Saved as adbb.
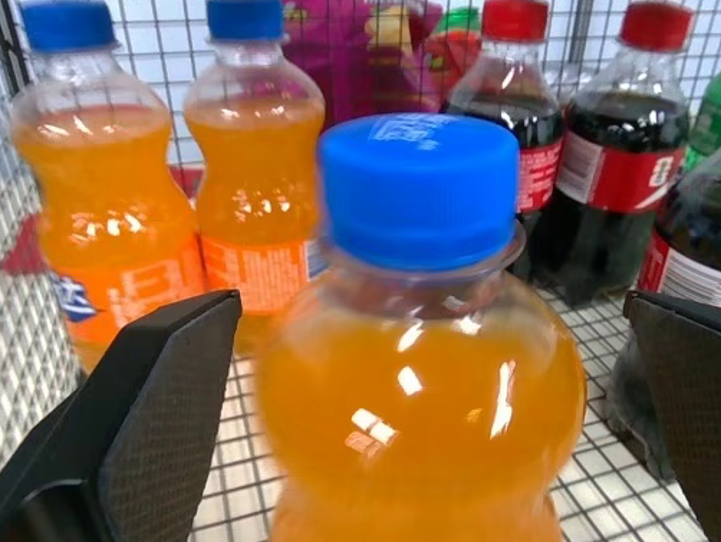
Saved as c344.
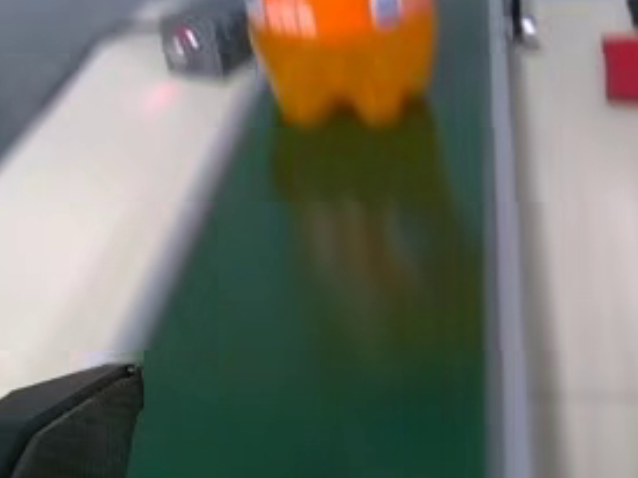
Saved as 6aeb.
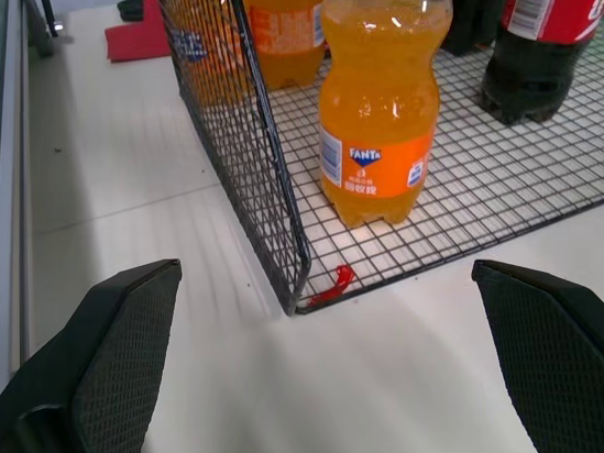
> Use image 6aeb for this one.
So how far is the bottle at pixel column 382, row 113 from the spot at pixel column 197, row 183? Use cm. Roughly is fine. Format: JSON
{"value_cm": 14}
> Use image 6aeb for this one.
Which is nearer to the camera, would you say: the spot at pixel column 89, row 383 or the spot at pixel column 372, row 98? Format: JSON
{"value": "spot at pixel column 89, row 383"}
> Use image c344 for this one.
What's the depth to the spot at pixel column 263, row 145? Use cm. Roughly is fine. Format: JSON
{"value_cm": 30}
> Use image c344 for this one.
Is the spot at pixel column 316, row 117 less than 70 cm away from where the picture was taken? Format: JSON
{"value": true}
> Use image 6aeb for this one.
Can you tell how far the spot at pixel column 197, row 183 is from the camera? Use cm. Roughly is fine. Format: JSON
{"value_cm": 30}
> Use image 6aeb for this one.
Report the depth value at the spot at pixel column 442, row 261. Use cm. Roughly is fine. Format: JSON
{"value_cm": 24}
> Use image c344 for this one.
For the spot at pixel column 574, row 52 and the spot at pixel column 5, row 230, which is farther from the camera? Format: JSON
{"value": "spot at pixel column 574, row 52"}
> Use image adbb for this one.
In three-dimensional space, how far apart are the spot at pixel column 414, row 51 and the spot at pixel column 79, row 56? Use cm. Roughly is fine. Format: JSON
{"value_cm": 22}
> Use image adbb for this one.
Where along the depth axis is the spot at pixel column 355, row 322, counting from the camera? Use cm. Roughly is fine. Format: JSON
{"value_cm": 9}
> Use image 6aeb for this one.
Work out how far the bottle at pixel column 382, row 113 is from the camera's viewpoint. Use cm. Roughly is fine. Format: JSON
{"value_cm": 21}
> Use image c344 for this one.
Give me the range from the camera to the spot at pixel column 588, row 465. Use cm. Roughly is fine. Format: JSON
{"value_cm": 26}
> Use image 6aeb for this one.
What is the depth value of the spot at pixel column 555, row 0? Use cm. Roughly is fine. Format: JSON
{"value_cm": 27}
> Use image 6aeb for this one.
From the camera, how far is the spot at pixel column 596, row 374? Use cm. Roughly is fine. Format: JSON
{"value_cm": 6}
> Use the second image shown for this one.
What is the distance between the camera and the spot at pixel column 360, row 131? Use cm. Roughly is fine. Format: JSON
{"value_cm": 30}
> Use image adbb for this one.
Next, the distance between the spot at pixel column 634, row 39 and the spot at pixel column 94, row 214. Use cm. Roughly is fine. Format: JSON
{"value_cm": 25}
